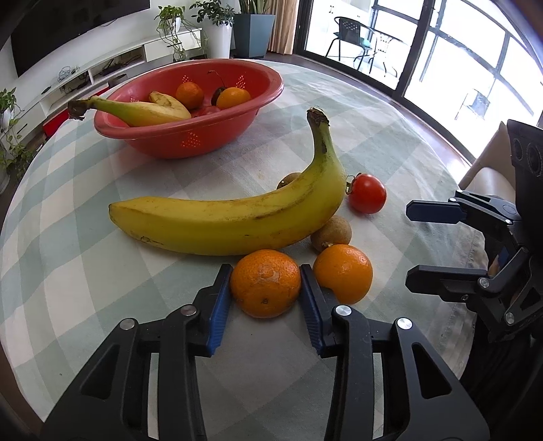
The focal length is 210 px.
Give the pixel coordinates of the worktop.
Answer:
(85,257)

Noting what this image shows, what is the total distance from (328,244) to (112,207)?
153mm

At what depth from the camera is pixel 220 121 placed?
0.443 feet

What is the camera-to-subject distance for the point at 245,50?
5.505 feet

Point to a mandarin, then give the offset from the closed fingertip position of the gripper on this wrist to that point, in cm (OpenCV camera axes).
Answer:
(266, 283), offset (0.0, -0.3, -3.3)

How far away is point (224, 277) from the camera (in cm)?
10.0

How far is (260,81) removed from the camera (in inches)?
7.76

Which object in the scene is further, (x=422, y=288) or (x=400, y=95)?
(x=400, y=95)

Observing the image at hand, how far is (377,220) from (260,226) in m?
0.109

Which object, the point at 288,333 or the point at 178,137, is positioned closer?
the point at 288,333

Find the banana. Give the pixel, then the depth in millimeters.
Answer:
(237, 220), 116 millimeters

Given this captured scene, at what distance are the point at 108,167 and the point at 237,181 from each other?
148 millimetres

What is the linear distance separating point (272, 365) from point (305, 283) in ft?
0.185

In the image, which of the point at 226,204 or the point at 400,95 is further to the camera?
the point at 400,95

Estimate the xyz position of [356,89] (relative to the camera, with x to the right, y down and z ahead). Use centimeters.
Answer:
(17.7, -25.1, 32.6)

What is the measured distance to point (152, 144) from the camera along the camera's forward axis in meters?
0.148

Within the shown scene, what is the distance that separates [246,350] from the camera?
105 millimetres

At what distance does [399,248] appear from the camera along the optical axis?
148mm

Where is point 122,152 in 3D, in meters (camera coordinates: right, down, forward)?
(-0.159, -0.072, 0.187)

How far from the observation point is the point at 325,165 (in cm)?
11.9
